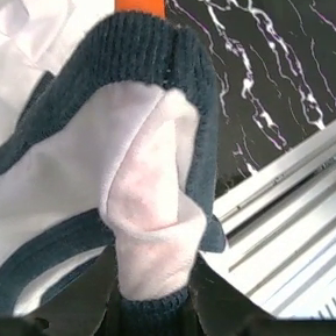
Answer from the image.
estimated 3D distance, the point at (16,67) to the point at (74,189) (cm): 17.1
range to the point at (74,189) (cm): 12.7
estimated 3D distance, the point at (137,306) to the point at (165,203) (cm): 2.1
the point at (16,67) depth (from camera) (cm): 27.2
